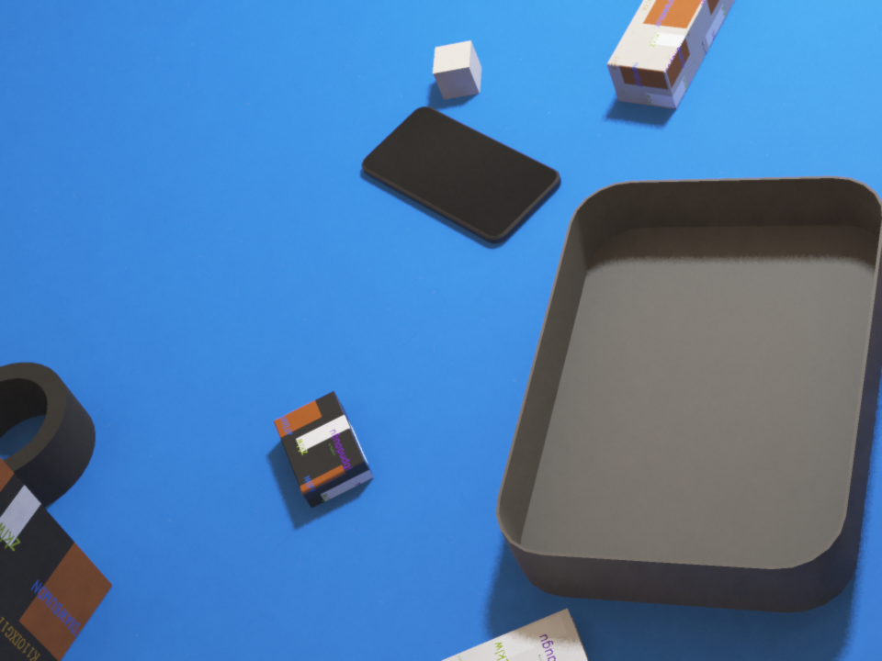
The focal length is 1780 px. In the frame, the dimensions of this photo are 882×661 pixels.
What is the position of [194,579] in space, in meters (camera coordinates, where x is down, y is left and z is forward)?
(0.171, 0.169, 1.216)

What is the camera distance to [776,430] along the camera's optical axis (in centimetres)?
114.2

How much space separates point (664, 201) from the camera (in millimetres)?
1254

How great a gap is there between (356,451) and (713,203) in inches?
11.96

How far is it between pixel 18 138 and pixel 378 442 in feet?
1.758

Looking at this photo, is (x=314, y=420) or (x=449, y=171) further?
(x=449, y=171)

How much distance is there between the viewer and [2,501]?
1125mm

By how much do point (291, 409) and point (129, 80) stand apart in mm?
443

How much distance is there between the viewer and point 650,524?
1128 mm

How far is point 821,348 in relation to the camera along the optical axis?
3.841ft

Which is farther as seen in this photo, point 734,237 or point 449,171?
point 449,171

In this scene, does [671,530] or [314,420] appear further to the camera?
[314,420]

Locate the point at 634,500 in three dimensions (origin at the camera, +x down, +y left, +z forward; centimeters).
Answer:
(11.0, -12.4, 114.2)

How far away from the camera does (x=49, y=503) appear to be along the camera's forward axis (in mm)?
1298

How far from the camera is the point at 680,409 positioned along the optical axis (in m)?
1.175

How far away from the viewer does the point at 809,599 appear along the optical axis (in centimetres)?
105.2

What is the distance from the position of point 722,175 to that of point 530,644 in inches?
15.68
